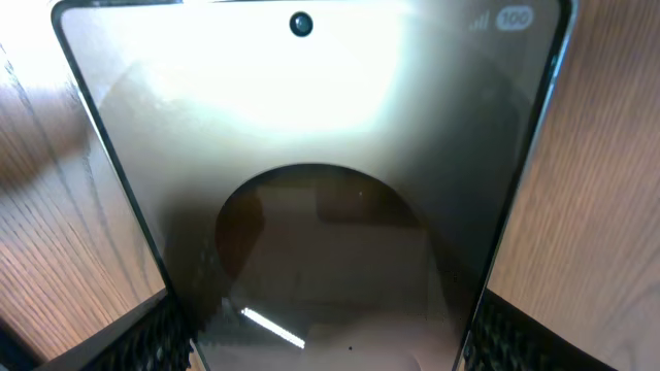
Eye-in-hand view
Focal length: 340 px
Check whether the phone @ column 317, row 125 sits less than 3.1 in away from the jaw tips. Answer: yes
